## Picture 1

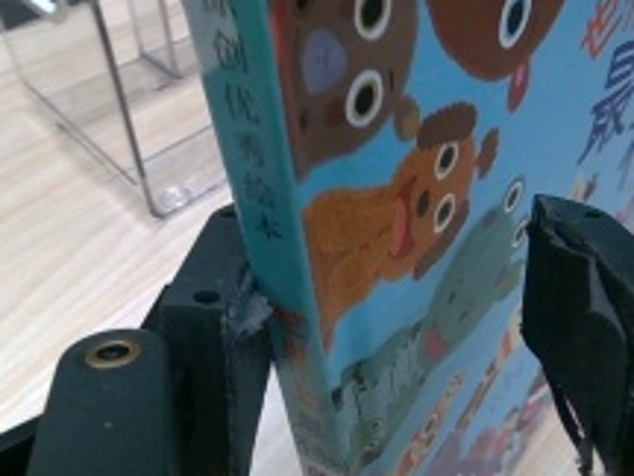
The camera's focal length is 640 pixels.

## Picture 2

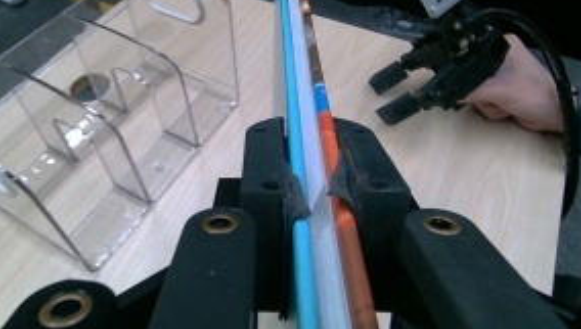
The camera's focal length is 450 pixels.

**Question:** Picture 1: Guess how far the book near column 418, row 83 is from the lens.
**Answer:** approx. 7.6 centimeters

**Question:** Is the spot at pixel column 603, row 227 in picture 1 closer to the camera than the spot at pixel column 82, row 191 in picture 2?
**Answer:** yes

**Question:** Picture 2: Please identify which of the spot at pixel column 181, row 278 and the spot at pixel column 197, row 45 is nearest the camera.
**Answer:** the spot at pixel column 181, row 278

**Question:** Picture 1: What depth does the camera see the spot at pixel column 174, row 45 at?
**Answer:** approx. 41.6 centimeters

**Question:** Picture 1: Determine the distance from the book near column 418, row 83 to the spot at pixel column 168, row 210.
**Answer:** approx. 26.8 centimeters

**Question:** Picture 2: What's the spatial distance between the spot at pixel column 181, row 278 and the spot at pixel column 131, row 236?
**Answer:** approx. 37.7 centimeters

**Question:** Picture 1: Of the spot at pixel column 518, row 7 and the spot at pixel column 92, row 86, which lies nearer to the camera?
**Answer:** the spot at pixel column 518, row 7

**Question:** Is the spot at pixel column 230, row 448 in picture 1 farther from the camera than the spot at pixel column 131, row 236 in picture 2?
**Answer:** no

